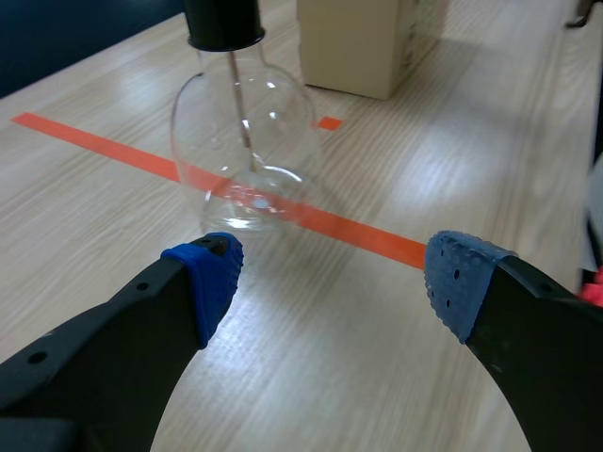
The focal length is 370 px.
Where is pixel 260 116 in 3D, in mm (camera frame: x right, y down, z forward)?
(-24, -64, 202)

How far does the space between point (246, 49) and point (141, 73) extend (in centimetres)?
34.3

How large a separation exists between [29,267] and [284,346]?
0.19 m

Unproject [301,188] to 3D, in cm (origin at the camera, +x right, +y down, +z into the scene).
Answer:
(-0.3, -3.4, 28.0)

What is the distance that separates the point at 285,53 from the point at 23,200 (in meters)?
0.33

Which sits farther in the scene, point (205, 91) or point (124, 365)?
point (205, 91)

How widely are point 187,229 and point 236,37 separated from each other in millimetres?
134

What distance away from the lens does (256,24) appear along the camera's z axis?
0.18m

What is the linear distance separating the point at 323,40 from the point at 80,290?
11.71 inches

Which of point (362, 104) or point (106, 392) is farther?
point (362, 104)

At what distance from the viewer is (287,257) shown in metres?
0.24

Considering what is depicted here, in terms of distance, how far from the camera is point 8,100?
43.5cm

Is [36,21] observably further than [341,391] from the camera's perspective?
Yes

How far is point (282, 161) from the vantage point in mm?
222

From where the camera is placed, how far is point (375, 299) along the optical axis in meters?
0.21

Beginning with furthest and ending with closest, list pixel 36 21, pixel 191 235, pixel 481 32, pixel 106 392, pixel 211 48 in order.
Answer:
1. pixel 36 21
2. pixel 481 32
3. pixel 191 235
4. pixel 211 48
5. pixel 106 392

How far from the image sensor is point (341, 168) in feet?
0.97

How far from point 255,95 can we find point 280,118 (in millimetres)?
19

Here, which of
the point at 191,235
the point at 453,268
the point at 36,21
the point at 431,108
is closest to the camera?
the point at 453,268

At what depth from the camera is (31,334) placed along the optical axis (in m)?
0.21

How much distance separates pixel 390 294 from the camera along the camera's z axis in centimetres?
21.1

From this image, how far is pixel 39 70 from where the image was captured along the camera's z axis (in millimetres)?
491

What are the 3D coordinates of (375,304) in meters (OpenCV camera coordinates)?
(0.040, 0.040, 0.208)
